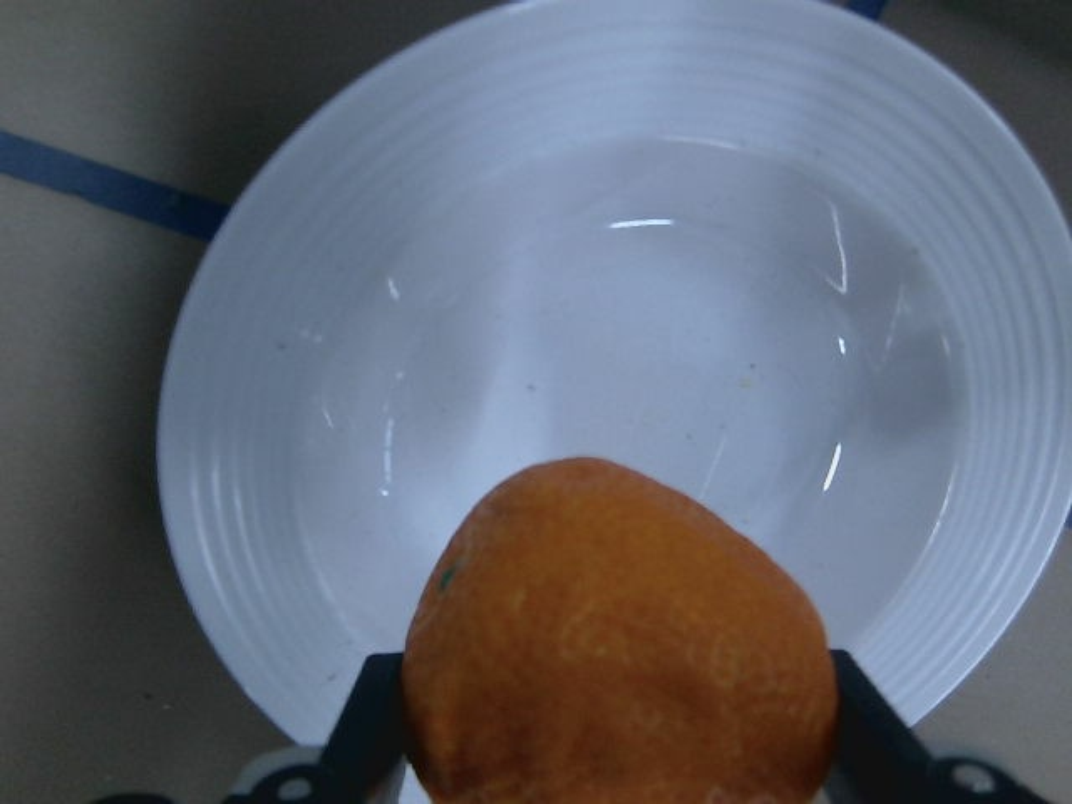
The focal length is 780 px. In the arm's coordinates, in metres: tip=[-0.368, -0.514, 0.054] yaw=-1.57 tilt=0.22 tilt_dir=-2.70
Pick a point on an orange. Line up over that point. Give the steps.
Orange: pixel (612, 652)
Where the gripper would land: (565, 547)
Offset right in the picture ≈ -0.003 m
Offset up in the picture ≈ 0.028 m (measured parallel to the ground, though from here the point appears below the landing spot)
Picture right, in the arm's axes = (cos(yaw), sin(yaw)) = (cos(-1.57), sin(-1.57)) = (0.001, -1.000)
Picture up, in the arm's axes = (-sin(yaw), cos(yaw)) = (1.000, 0.001)
Move = offset right · picture right + offset up · picture up = -0.003 · (0.001, -1.000) + 0.028 · (1.000, 0.001) = (0.028, 0.003) m
Target = tip + move = (-0.368, -0.514) + (0.028, 0.003) = (-0.340, -0.511) m
Length of the move = √(0.028² + 0.003²) = 0.028 m
Lined up to begin with (within 0.02 m)? 0.028 ≥ 0.02, so no
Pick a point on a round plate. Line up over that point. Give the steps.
Round plate: pixel (721, 247)
Where the gripper would land: (565, 547)
Offset right in the picture ≈ 0.036 m
Offset up in the picture ≈ 0.082 m
Picture right, in the arm's axes = (cos(yaw), sin(yaw)) = (cos(-1.57), sin(-1.57)) = (0.001, -1.000)
Picture up, in the arm's axes = (-sin(yaw), cos(yaw)) = (1.000, 0.001)
Move = offset right · picture right + offset up · picture up = 0.036 · (0.001, -1.000) + 0.082 · (1.000, 0.001) = (0.082, -0.036) m
Target = tip + move = (-0.368, -0.514) + (0.082, -0.036) = (-0.286, -0.550) m
Length of the move = √(0.082² + (-0.036)²) = 0.090 m
Lined up to begin with (within 0.02 m)? 0.090 ≥ 0.02, so no
